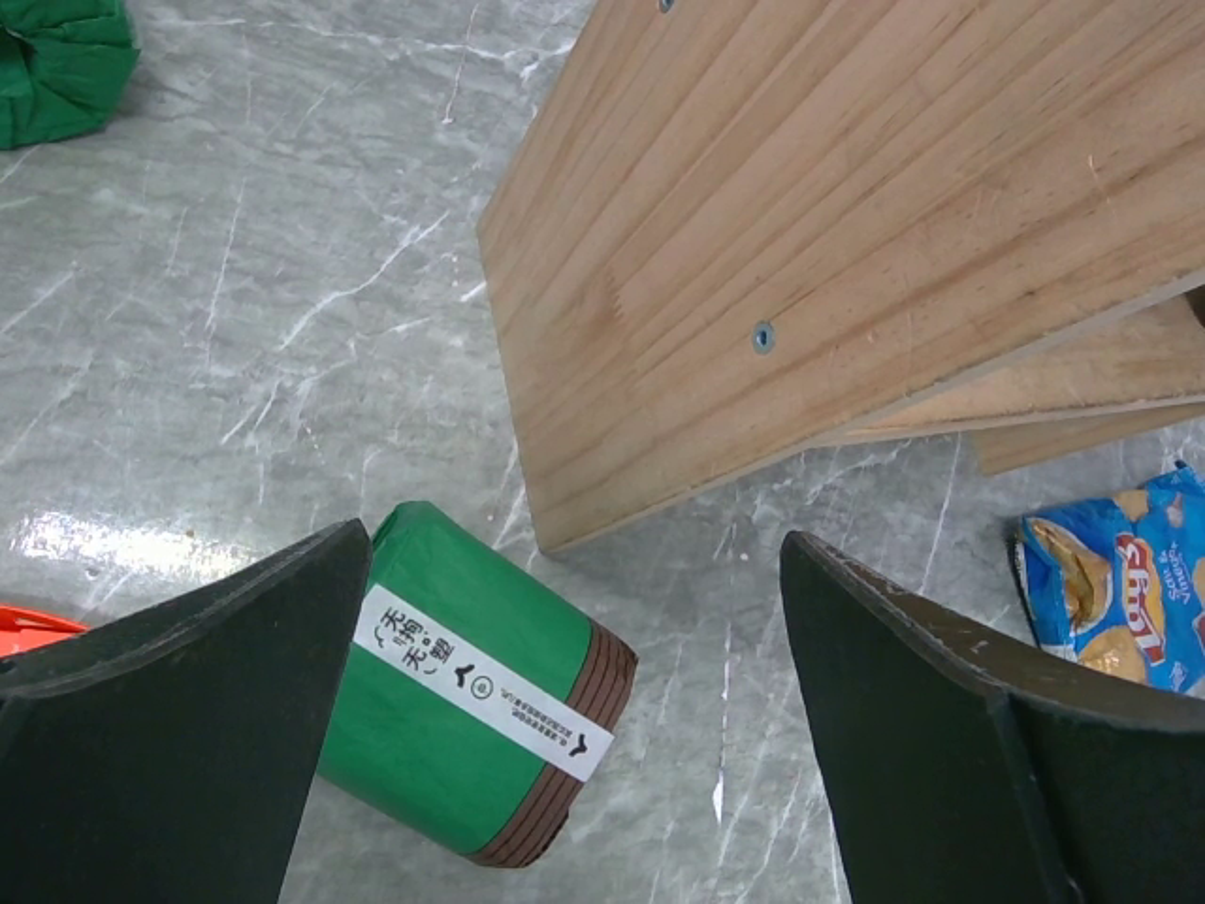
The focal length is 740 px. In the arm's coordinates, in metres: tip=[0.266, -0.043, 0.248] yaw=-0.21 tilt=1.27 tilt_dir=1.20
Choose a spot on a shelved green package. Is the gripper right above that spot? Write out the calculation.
Shelved green package: pixel (482, 695)
Spot straight below the gripper: (421, 618)
Error right in the image ~ 0.025 m
Error up in the image ~ -0.025 m
Image right, in the arm's axes = (cos(yaw), sin(yaw)) = (cos(-0.21), sin(-0.21)) = (0.978, -0.208)
Image up, in the arm's axes = (-sin(yaw), cos(yaw)) = (0.208, 0.978)
Move = error right * image right + error up * image up = 0.025 * (0.978, -0.208) + (-0.025) * (0.208, 0.978) = (0.019, -0.030) m
New position = tip + move = (0.266, -0.043) + (0.019, -0.030) = (0.285, -0.073) m
Distance to move = sqrt(0.019**2 + (-0.030)**2) = 0.036 m
Lined up (within 0.02 m)? 0.036 >= 0.02, so no
